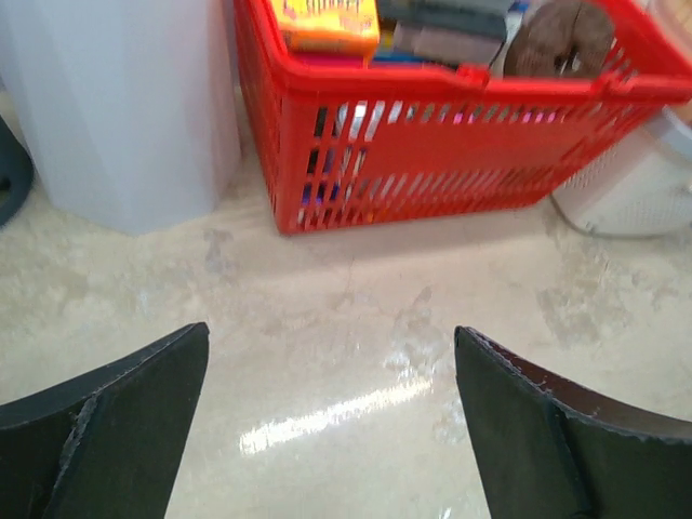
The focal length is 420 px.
Taking depth into account, the point at (631, 397) and the point at (614, 411) are 0.526 m apart.
Checking the point at (556, 284) against the point at (420, 420), the farther from the camera turns out to be the point at (556, 284).
The vector from the point at (300, 180) to the point at (556, 284) has a length of 0.376 m.
Looking through the camera, the point at (267, 168) is about 0.469 m away.
The point at (420, 420) and the point at (83, 31) are 0.420 m apart.
The distance from the camera to the point at (614, 411) is 0.075 m.
